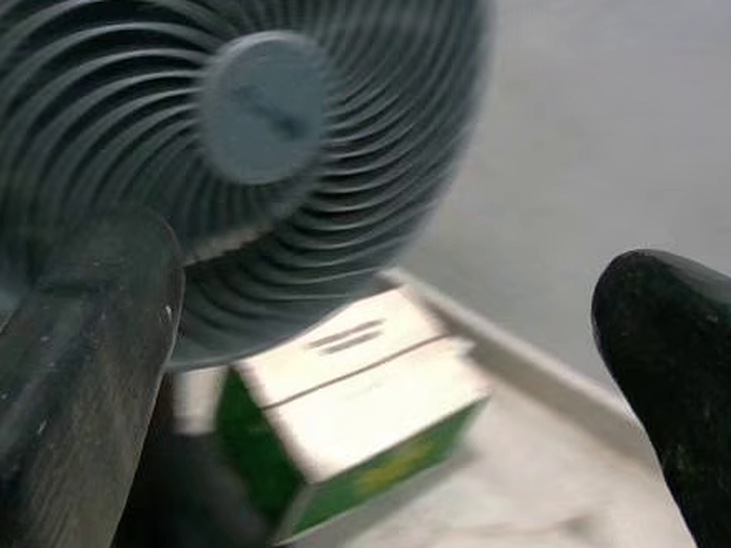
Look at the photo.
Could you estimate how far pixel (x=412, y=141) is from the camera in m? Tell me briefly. It's roughly 0.315 m from the lens.
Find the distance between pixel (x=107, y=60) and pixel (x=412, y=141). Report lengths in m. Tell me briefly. I'd say 0.149 m.
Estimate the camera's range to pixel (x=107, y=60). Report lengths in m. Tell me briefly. It's 0.209 m away.
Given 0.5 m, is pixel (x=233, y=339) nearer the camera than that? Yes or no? Yes
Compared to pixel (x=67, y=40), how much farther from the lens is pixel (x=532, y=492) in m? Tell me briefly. Around 0.757 m deeper.
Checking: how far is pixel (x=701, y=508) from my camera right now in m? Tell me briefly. About 0.078 m from the camera.
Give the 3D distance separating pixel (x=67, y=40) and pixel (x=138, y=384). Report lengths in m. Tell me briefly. Roughly 0.161 m in a straight line.
